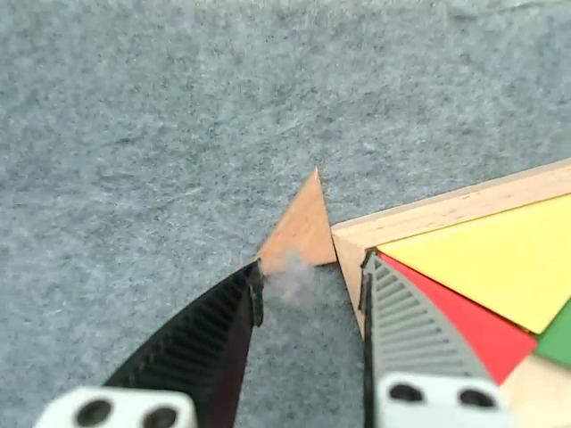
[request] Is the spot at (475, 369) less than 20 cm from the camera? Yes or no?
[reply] Yes.
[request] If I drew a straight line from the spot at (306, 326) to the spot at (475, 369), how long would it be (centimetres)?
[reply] 8.7
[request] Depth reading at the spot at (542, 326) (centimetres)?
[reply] 13.6
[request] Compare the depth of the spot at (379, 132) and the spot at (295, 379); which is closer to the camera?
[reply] spot at (379, 132)
